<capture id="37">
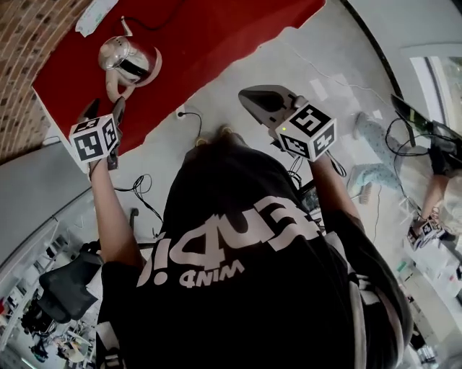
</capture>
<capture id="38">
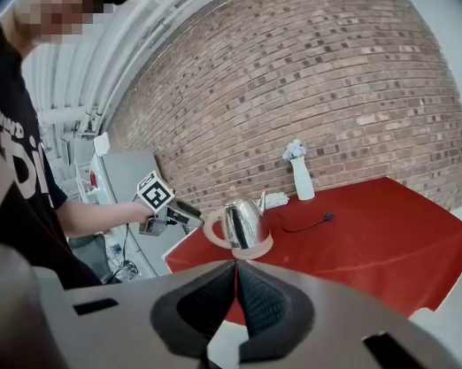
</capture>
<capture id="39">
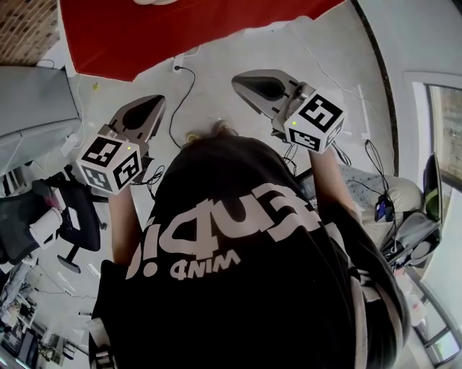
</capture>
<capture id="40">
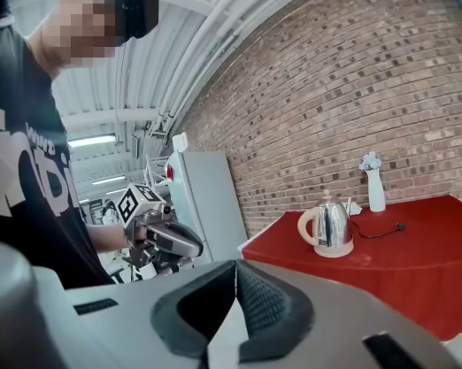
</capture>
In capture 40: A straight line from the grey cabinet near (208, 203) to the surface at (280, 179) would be 68.3 cm long.
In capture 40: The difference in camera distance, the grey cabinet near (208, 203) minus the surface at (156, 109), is -101.1 cm.
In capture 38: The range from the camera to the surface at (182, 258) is 52.7 cm.
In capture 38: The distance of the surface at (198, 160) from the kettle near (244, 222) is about 82.5 cm.
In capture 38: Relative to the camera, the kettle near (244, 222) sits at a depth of 41.3 cm.
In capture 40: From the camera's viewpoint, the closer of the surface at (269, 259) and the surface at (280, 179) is the surface at (269, 259).
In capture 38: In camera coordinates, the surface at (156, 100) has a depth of 115.4 cm.
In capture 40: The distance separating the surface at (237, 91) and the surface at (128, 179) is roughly 471.6 cm.
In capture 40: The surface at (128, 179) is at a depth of 411.9 cm.
